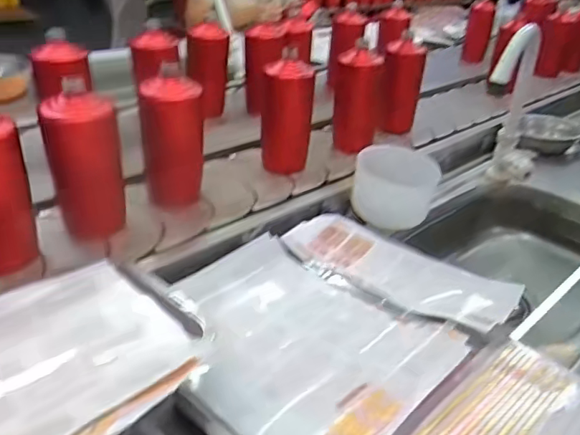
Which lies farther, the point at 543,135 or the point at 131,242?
the point at 543,135

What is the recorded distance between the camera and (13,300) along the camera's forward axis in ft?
1.761

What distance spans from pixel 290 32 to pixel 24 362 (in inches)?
31.04

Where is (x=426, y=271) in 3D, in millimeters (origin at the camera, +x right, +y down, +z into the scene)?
(170, 66, 632)

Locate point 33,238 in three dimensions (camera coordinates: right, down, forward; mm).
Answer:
(-292, 23, 620)

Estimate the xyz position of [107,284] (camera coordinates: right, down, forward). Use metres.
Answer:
(-0.187, 0.068, 0.554)

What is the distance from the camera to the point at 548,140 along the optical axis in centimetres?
100.1

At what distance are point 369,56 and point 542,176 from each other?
47.3 cm

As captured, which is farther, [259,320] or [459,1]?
[459,1]

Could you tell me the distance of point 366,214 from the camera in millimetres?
749

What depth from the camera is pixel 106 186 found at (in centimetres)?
66.2

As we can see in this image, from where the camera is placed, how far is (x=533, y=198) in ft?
2.833

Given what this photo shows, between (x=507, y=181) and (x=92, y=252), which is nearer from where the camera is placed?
(x=92, y=252)

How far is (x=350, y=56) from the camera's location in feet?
2.788

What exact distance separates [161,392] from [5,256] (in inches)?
11.74

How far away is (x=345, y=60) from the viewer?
0.856m

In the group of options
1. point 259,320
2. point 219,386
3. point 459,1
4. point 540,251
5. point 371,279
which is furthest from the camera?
point 459,1

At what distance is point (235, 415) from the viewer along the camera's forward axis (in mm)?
467

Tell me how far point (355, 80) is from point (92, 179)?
470 mm

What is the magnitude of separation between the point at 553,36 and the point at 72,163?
1293 millimetres

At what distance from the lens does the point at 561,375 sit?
0.509 meters

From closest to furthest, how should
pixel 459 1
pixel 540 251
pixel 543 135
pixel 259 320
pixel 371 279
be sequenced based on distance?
pixel 259 320
pixel 371 279
pixel 540 251
pixel 543 135
pixel 459 1

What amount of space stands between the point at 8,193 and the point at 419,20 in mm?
1840
